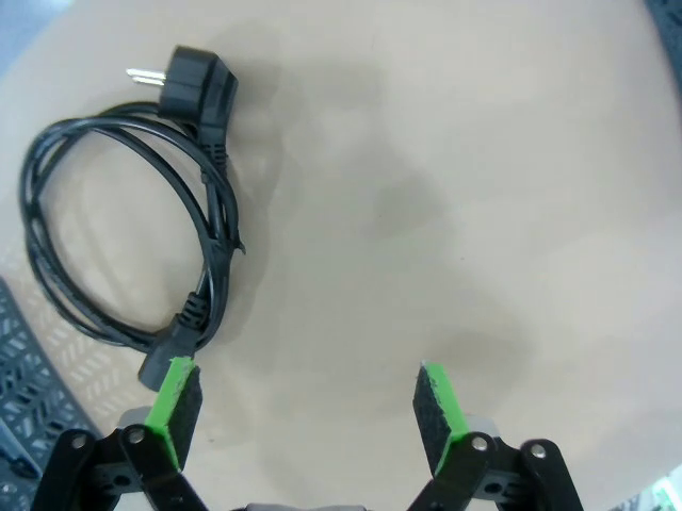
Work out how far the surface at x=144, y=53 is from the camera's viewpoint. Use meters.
0.171 m
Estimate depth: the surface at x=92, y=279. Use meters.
0.215 m
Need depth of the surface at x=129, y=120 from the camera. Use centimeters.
16.2 cm
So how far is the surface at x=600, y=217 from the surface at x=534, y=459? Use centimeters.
16.8 cm
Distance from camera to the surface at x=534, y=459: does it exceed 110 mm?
No
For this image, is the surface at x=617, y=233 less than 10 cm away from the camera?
No
